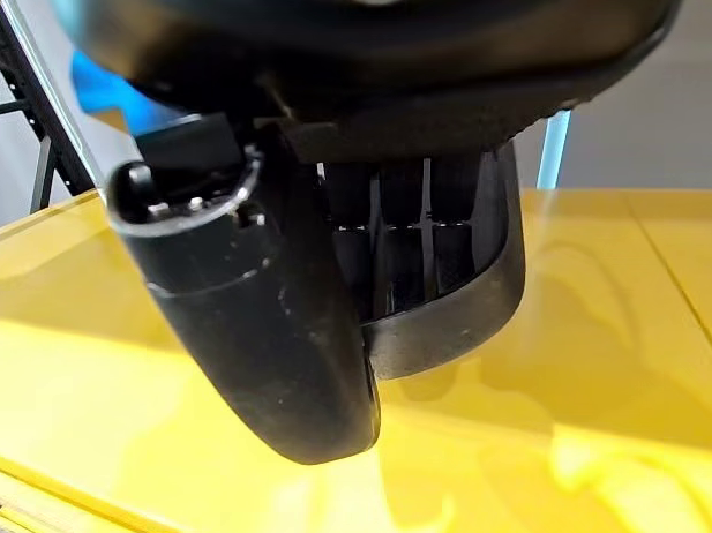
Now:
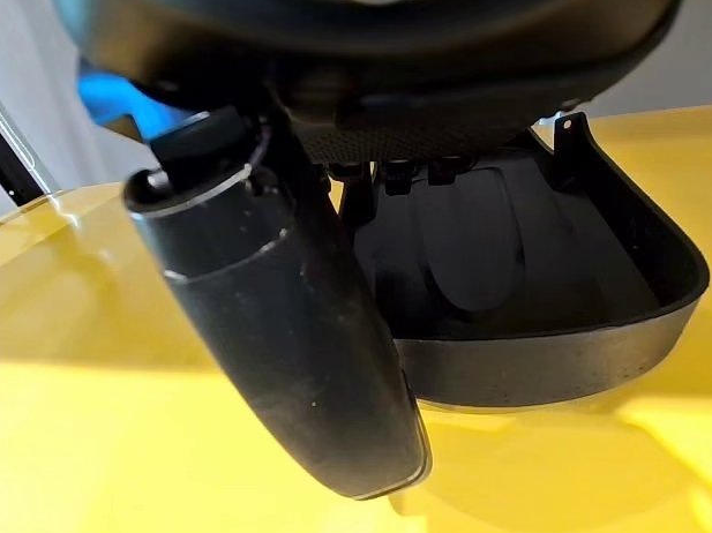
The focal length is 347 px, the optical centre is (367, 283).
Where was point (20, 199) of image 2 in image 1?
[74, 189]
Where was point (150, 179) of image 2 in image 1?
on the gripper
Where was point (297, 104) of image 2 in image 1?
on the gripper
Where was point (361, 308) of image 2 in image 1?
on the gripper
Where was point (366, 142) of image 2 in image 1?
on the gripper
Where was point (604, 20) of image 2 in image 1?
on the gripper
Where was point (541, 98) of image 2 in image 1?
on the gripper
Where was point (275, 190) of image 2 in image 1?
on the gripper
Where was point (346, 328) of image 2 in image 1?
on the gripper
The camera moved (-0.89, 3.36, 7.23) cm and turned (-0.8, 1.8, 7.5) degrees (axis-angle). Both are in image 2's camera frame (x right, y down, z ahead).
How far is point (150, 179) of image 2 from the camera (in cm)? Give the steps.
Same point in image 1: it moves with the camera, so can't triangulate
Estimated depth: about 5.5 cm
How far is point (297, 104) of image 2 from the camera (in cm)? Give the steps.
Same point in image 1: it moves with the camera, so can't triangulate
Estimated depth: about 5.4 cm
